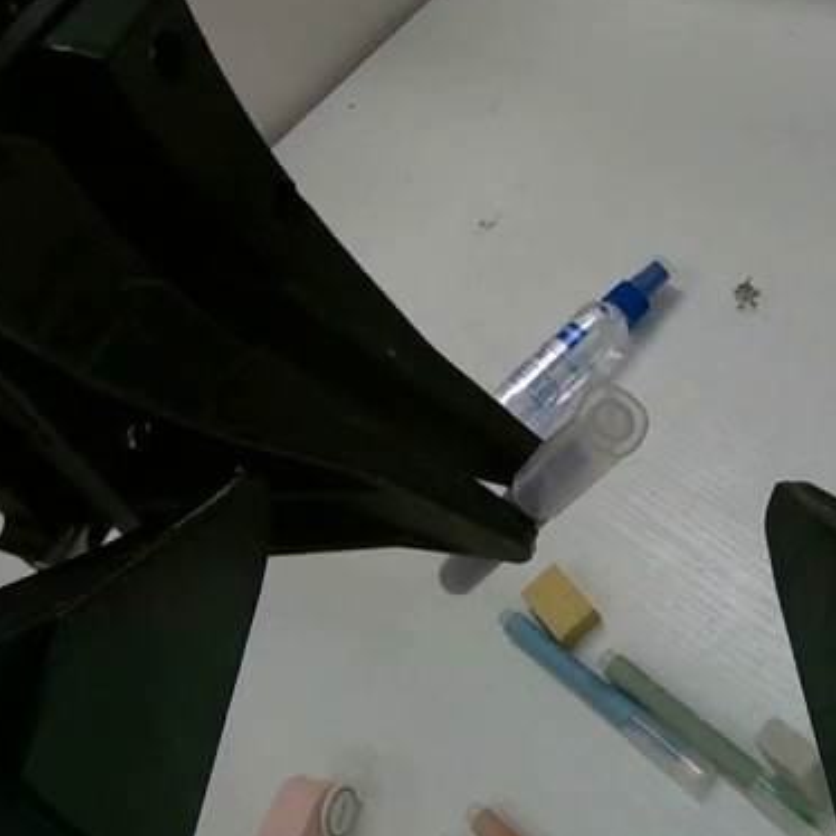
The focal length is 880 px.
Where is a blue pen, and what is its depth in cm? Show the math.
Location: (548, 653)
Edge pixels: (500, 615), (709, 787)
Size in the image = sqrt((709 - 500)**2 + (787 - 615)**2) = 271 px
Actual size ~ 11.9 cm
Distance = focal length * actual size / size in the image = 880 * 11.9 / 271 = 38.6 cm
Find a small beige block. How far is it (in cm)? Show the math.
Location: (557, 604)
Edge pixels: (535, 579), (584, 634)
Size in the image = sqrt((584 - 535)**2 + (634 - 579)**2) = 74 px
Actual size ~ 3.4 cm
Distance = focal length * actual size / size in the image = 880 * 3.4 / 74 = 40.4 cm
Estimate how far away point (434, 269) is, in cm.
59.4
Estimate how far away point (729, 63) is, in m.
0.603
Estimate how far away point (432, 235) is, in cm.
61.8
